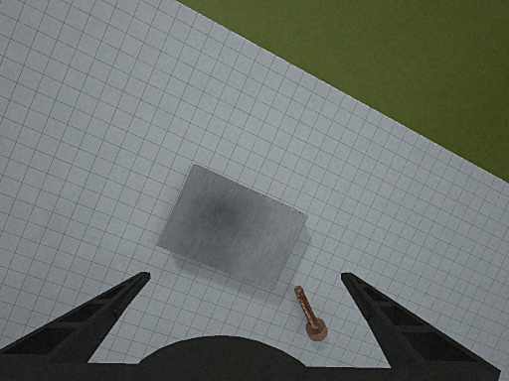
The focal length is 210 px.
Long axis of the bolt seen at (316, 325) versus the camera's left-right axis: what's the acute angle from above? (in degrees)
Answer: ~65°
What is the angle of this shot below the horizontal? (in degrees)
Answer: ~82°
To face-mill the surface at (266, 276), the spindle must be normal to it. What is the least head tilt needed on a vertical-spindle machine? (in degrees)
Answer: ~0°
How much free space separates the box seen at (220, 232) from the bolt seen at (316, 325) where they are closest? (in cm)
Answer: ~3.0 cm
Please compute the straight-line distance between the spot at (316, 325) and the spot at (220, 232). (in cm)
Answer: ~16.1 cm
